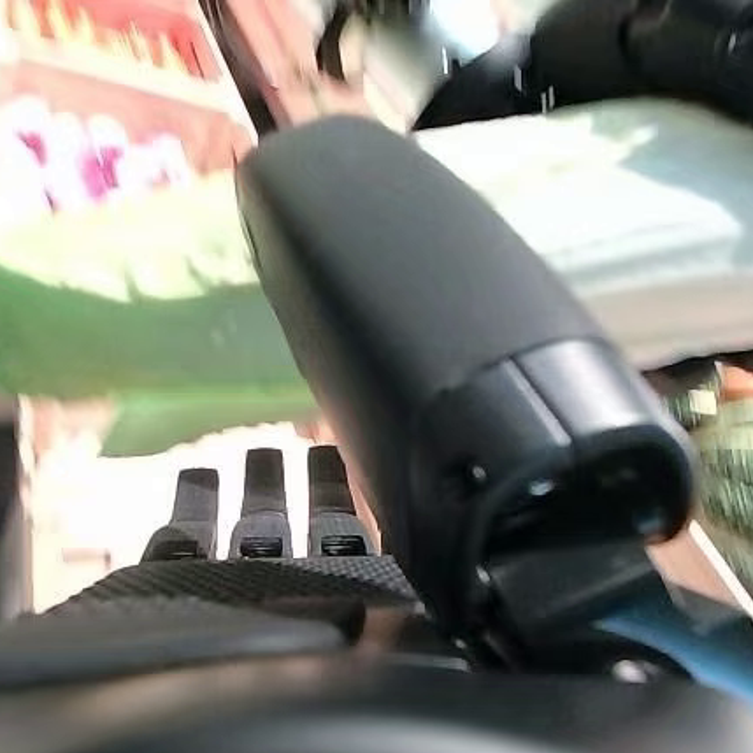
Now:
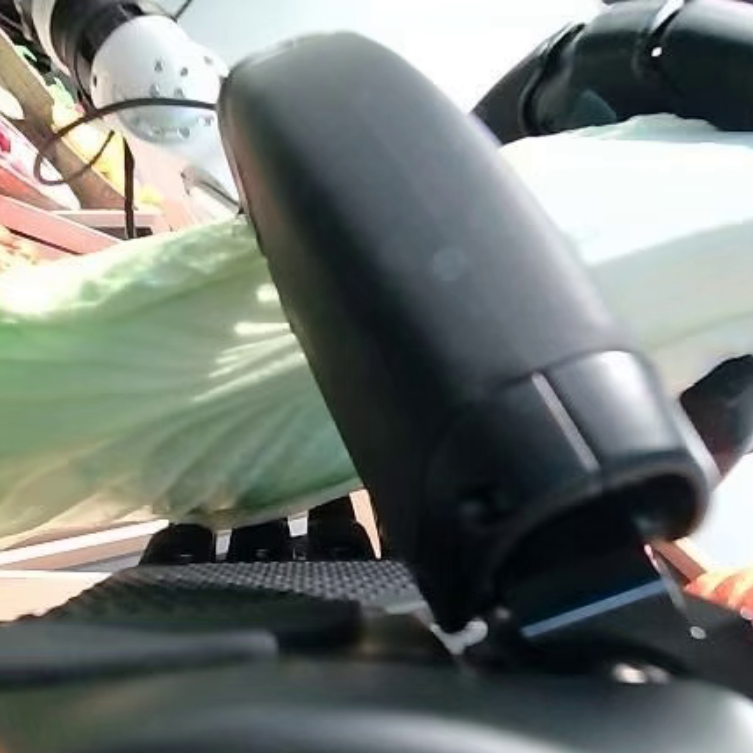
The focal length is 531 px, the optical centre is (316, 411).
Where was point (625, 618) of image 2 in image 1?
on the gripper
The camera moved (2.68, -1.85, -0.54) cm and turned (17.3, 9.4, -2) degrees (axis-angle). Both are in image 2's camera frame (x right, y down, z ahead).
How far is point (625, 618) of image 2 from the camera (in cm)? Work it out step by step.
Same point in image 1: it moves with the camera, so can't triangulate
Depth by eye: about 5.8 cm
